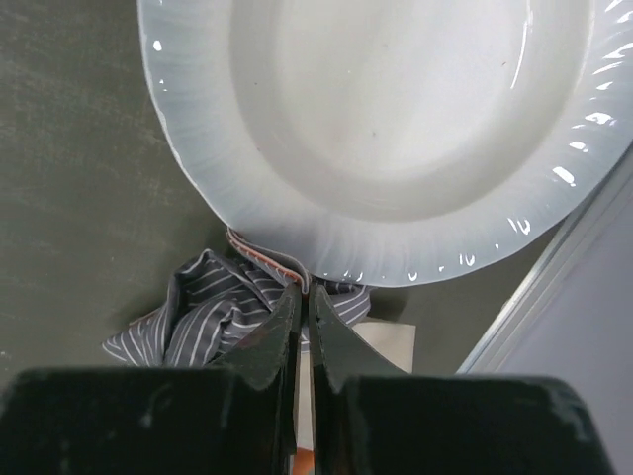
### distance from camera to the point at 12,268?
Maybe 224 mm.

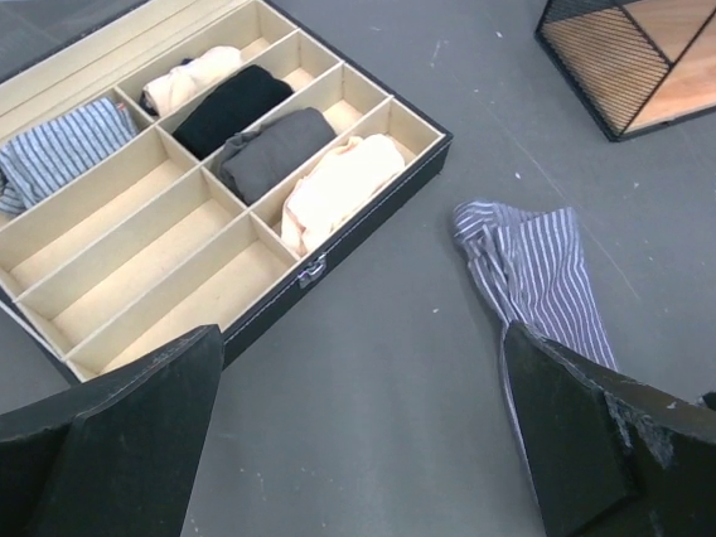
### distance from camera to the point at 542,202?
Maybe 448 mm.

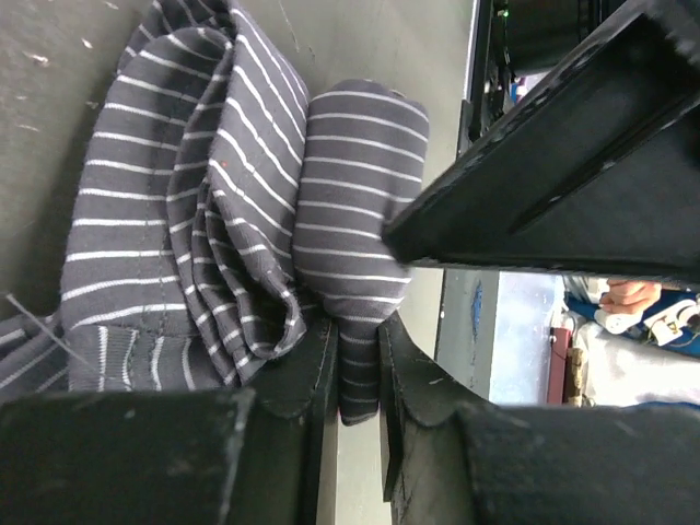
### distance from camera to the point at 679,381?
Maybe 921 mm.

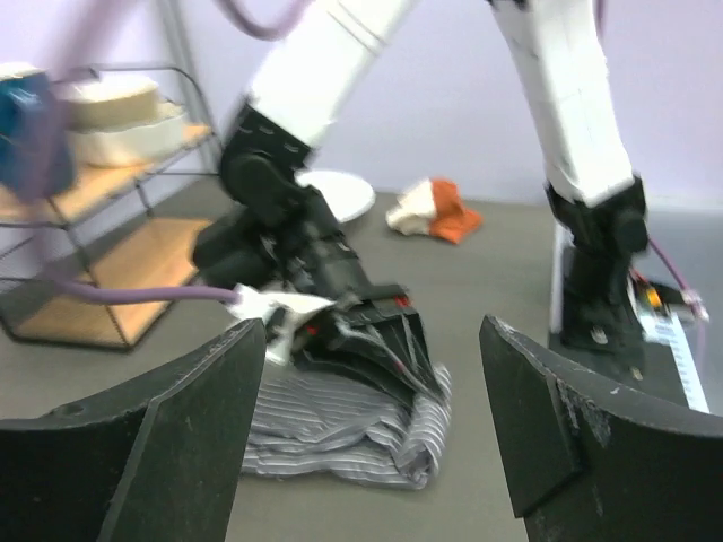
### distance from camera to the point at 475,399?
Maybe 400 mm.

